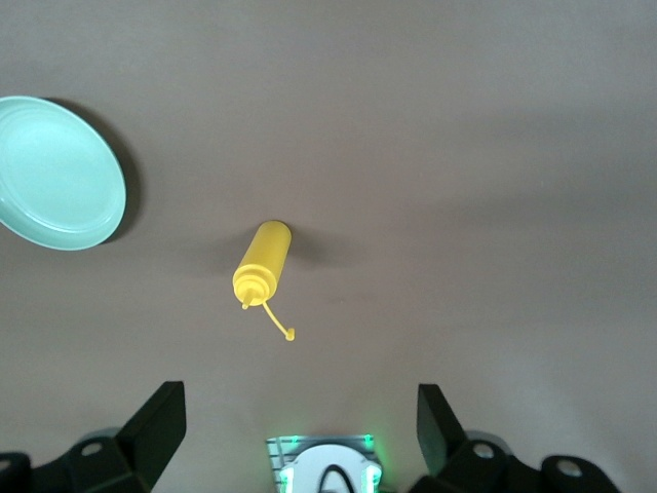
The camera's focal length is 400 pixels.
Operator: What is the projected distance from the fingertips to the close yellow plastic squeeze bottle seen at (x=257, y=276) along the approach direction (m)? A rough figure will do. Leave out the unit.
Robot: 0.24
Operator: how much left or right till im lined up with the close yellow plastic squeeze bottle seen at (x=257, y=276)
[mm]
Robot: left by 62
